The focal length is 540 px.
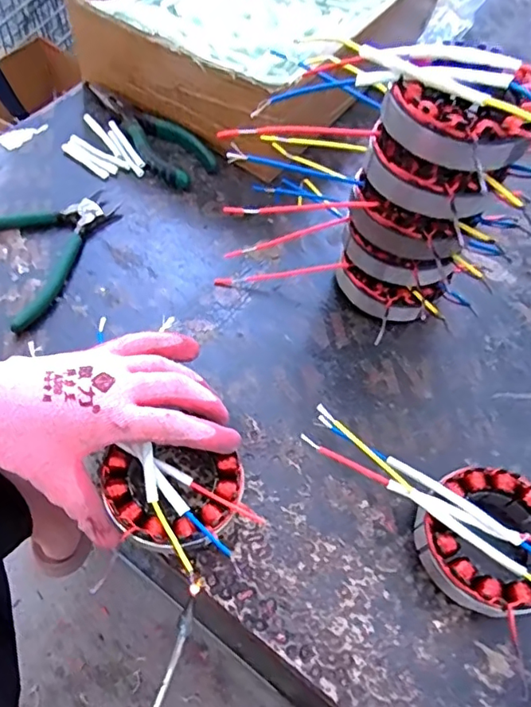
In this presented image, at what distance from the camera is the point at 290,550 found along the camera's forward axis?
1.093ft

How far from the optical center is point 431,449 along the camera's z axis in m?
0.385

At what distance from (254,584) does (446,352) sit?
0.233 metres

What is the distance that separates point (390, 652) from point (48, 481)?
8.79 inches

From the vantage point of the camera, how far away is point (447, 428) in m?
0.396

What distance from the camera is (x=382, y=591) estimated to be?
0.326m

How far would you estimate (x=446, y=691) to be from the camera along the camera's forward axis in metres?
0.299

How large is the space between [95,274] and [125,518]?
8.46 inches

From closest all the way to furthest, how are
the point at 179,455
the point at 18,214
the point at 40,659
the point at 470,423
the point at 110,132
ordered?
the point at 179,455 → the point at 470,423 → the point at 18,214 → the point at 110,132 → the point at 40,659

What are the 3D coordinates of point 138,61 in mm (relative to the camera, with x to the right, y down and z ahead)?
(-114, -252, 493)

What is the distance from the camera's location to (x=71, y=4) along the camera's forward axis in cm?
47.8

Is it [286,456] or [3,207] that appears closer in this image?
[286,456]

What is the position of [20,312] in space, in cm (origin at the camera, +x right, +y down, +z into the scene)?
(-18.6, -3.0, 39.6)

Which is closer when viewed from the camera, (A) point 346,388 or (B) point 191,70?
(A) point 346,388

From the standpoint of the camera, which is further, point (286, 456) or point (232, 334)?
point (232, 334)

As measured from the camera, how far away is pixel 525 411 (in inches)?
16.26

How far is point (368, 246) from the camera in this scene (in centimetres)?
39.2

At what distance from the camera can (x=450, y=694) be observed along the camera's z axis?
299 millimetres

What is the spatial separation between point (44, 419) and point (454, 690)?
0.278 m

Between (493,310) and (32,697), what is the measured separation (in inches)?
30.66

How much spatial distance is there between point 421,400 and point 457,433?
0.111 ft

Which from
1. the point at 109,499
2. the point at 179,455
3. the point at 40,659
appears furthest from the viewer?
the point at 40,659

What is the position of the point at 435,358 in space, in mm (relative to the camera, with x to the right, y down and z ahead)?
(128, 7, 429)
